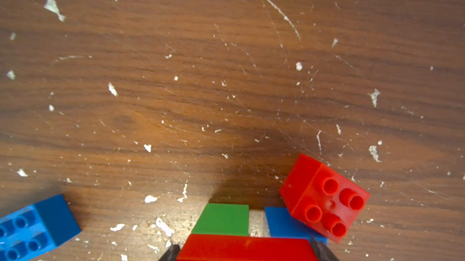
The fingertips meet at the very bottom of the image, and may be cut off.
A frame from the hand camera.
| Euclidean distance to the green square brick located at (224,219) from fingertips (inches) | 0.9 |
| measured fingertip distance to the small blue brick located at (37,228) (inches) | 5.4 |
